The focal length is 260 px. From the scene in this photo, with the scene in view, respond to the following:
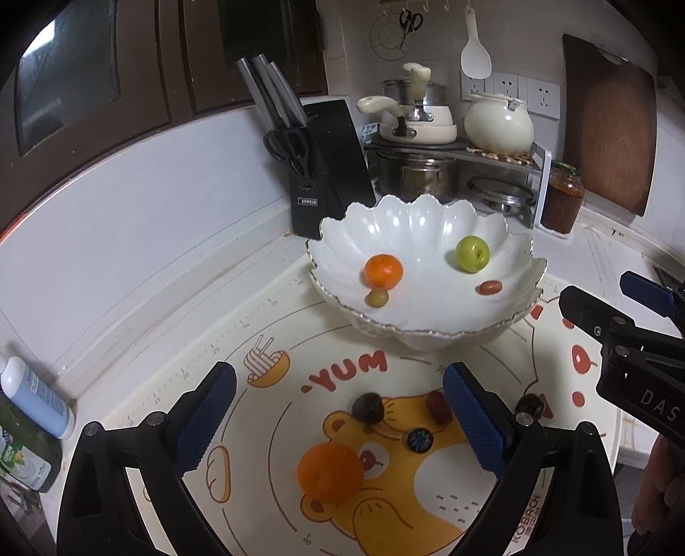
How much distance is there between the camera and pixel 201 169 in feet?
1.072

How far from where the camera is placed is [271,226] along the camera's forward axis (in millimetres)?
461

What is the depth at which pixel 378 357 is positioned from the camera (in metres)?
0.259

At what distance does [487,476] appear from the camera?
0.147 meters

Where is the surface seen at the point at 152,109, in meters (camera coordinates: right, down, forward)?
(-0.294, -0.285, 0.258)

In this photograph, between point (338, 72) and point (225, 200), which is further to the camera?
point (338, 72)

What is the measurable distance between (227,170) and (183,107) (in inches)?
5.97

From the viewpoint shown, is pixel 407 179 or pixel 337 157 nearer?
pixel 337 157

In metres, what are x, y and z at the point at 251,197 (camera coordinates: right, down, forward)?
(-0.154, -0.162, 0.422)

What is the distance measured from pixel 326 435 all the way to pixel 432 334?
0.400 ft

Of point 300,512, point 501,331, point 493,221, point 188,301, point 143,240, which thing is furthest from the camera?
point 188,301

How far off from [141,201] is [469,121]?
1.981 feet

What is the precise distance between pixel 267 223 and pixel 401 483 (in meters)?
0.436

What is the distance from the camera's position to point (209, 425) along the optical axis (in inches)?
3.03

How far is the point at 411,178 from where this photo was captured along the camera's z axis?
0.494 meters

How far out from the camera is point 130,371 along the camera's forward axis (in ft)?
0.865

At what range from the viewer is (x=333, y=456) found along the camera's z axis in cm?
15.3

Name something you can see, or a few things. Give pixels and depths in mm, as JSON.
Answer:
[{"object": "orange", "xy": [330, 473], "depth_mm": 144}]
